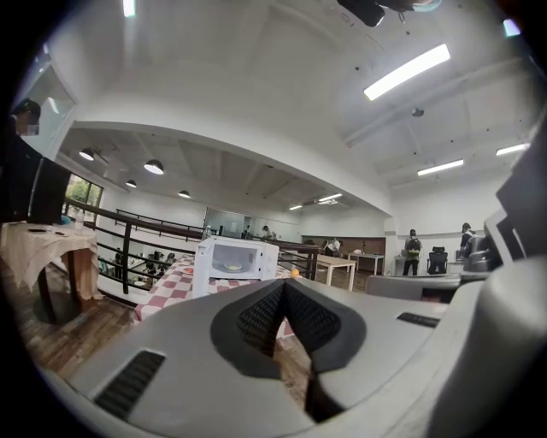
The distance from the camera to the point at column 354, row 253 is 4244 mm.
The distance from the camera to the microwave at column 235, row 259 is 893 mm.
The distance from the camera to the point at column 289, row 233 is 5404 mm.
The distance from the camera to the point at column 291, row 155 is 1872 mm.
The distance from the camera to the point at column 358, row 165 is 2650 mm.
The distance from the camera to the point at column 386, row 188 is 3319 mm.
